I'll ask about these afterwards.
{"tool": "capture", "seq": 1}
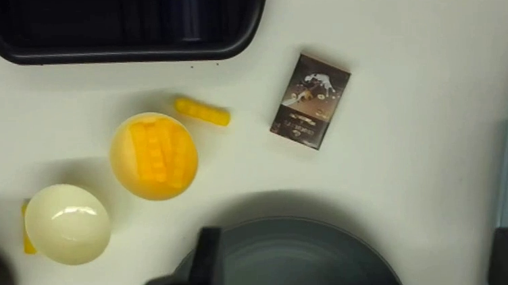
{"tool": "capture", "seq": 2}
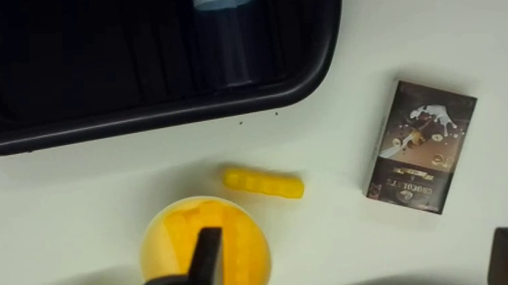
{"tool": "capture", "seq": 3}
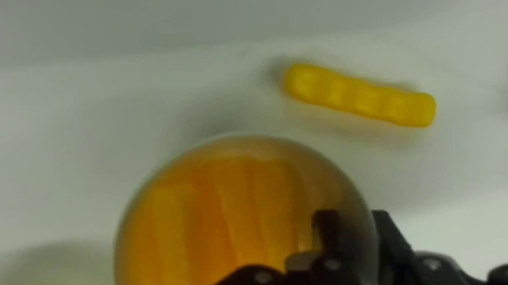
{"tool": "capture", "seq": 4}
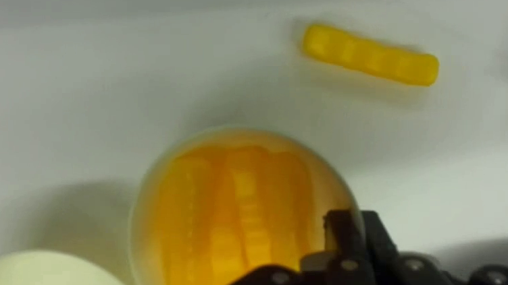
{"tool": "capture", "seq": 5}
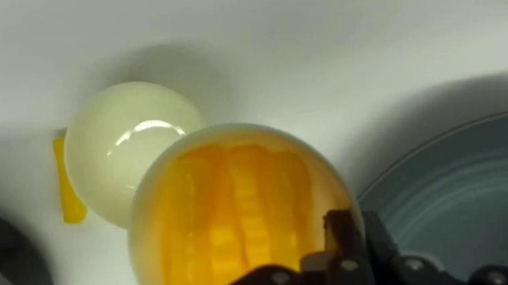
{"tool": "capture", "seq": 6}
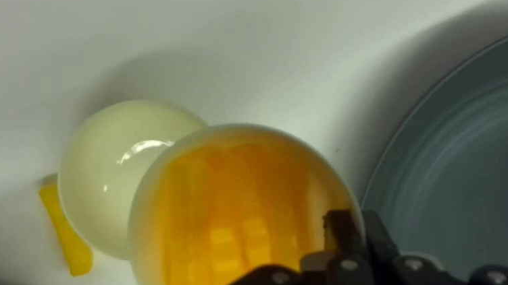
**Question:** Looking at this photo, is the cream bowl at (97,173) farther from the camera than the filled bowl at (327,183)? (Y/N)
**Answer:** Y

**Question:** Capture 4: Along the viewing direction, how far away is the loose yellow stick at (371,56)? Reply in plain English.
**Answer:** Close to 18.7 centimeters.

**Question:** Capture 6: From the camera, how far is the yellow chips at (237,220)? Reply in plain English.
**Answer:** Roughly 17.0 centimeters.

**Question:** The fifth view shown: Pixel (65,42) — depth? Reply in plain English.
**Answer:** Approximately 28.2 centimeters.

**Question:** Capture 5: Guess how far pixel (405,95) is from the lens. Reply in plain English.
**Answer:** Roughly 28.3 centimeters.

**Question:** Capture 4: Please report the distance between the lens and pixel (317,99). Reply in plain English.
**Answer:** Pixel (317,99) sits about 20.1 centimeters away.

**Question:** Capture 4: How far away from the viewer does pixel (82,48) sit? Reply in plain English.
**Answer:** Pixel (82,48) sits about 20.1 centimeters away.

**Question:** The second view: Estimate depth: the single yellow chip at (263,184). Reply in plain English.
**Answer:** I'd estimate 31.4 centimeters.

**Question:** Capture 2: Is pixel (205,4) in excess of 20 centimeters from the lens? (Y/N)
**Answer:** Y

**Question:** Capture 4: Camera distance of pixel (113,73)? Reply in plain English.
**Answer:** Its depth is about 20.2 centimeters.

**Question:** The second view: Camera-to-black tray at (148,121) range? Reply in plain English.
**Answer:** I'd estimate 29.8 centimeters.

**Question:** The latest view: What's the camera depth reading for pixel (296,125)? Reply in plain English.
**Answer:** Around 27.9 centimeters.

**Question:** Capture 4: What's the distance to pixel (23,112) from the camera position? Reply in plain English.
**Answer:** About 20.6 centimeters.

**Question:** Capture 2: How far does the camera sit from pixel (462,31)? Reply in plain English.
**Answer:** Close to 30.9 centimeters.

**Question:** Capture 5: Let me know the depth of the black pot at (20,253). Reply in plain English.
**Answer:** 28.7 centimeters, roughly.

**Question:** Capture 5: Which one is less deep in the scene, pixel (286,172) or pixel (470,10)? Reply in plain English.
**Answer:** Pixel (286,172) is in front.

